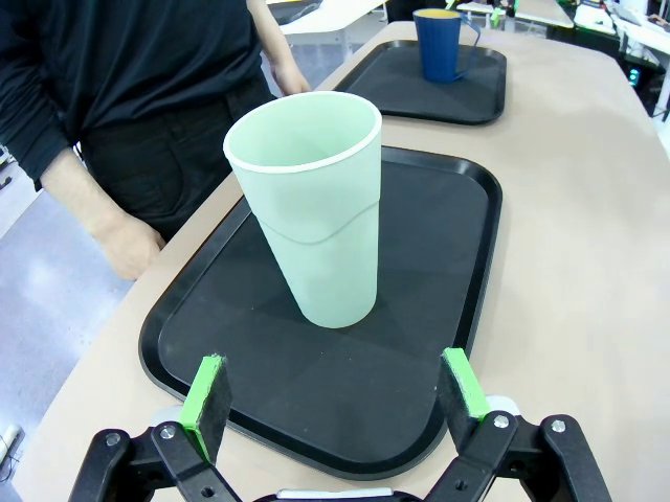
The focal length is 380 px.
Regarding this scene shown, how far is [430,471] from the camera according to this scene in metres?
0.216

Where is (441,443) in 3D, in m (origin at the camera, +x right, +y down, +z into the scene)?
(0.072, 0.126, 0.227)

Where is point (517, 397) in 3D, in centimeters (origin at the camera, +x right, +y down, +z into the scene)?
(13.2, 10.1, 23.8)

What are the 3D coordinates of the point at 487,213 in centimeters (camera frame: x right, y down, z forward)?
(15.2, -4.3, 35.5)

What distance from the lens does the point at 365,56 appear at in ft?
2.145

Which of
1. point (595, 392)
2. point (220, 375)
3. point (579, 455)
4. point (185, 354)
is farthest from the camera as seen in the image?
point (185, 354)

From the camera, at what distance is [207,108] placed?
48.0cm

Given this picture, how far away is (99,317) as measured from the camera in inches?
60.12

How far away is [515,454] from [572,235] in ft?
1.039

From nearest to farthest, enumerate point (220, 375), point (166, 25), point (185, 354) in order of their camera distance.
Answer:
1. point (220, 375)
2. point (185, 354)
3. point (166, 25)

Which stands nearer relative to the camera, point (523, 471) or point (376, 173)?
point (523, 471)

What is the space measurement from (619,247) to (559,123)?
9.54 inches

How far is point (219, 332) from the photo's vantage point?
1.009 feet

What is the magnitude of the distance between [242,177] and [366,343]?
16.1cm

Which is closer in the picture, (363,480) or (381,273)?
(363,480)

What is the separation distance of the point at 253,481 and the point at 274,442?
0.035 meters

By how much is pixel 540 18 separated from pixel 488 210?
1559 millimetres

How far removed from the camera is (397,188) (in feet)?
1.301

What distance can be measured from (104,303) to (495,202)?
178.3 centimetres

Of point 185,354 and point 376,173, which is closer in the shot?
point 376,173

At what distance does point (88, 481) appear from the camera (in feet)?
0.222

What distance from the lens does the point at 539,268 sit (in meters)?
0.308

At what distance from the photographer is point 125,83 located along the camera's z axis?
386 mm
